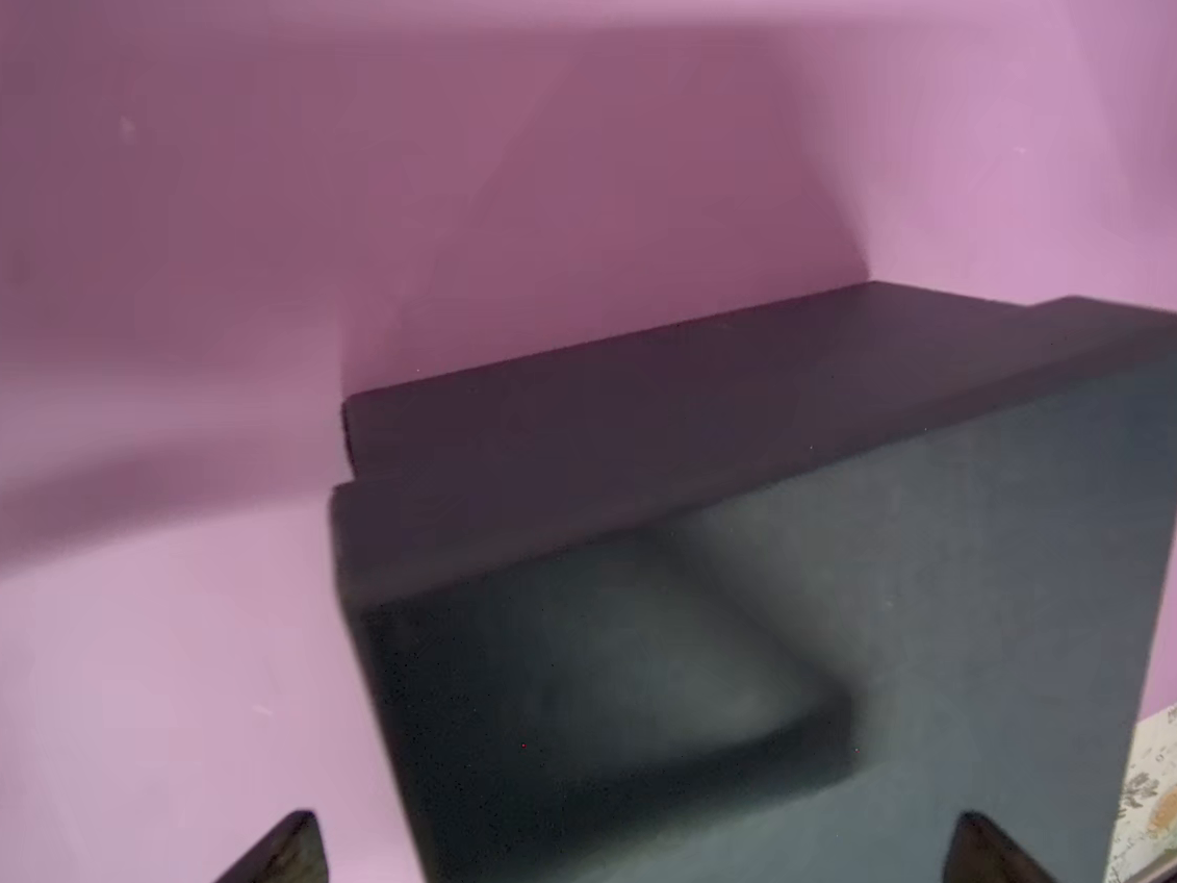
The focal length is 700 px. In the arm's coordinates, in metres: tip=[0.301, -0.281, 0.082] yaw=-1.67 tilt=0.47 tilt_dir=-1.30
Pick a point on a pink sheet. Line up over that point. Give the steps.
Pink sheet: pixel (130, 170)
Spot straight below the gripper: (633, 855)
Error right in the image ≈ -0.052 m
Error up in the image ≈ 0.083 m
Image right, in the arm's axes = (cos(yaw), sin(yaw)) = (cos(-1.67), sin(-1.67)) = (-0.099, -0.995)
Image up, in the arm's axes = (-sin(yaw), cos(yaw)) = (0.995, -0.099)
Move = error right × image right + error up × image up = -0.052 × (-0.099, -0.995) + 0.083 × (0.995, -0.099) = (0.088, 0.044) m
Goal = tip + move = (0.301, -0.281) + (0.088, 0.044) = (0.389, -0.237) m
Distance to move = √(0.088² + 0.044²) = 0.098 m
Lined up before moving (within 0.02 m)? 0.098 ≥ 0.02, so no
